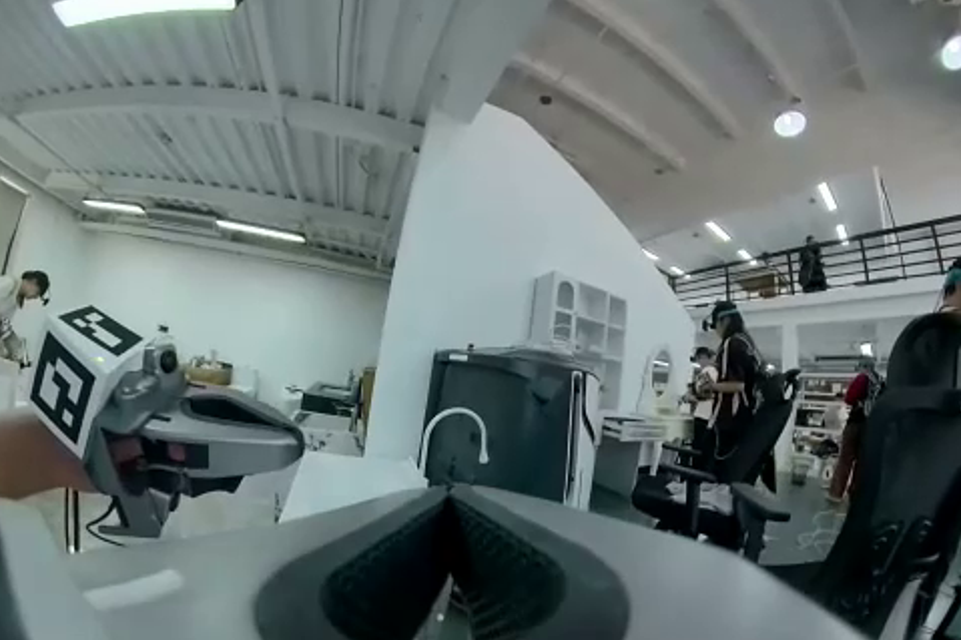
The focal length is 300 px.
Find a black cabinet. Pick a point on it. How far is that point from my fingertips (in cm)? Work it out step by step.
Where the fingertips would meet: pixel (434, 477), depth: about 10.7 cm
Black cabinet: pixel (500, 416), depth: about 105.8 cm
Ahead = object depth - fingertip depth = 105.8 - 10.7 = 95.1 cm
Right of the fingertips: about 17.8 cm
Down from the fingertips: about 23.9 cm
Straight-line distance = sqrt(ahead^2 + right^2 + down^2) = sqrt(95.1^2 + 17.8^2 + 23.9^2) = 99.7 cm
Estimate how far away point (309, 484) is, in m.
0.876
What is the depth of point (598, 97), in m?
4.204
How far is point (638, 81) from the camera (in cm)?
367.2
